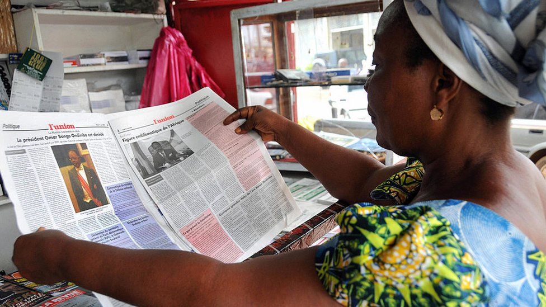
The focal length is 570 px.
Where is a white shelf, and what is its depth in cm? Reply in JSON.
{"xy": [94, 17], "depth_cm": 268.7}
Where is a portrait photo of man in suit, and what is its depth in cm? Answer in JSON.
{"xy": [80, 178], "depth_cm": 118.7}
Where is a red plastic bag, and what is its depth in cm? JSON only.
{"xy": [173, 71], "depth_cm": 291.0}
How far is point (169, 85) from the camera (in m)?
2.933
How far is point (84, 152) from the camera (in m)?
1.216
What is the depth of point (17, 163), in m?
1.107
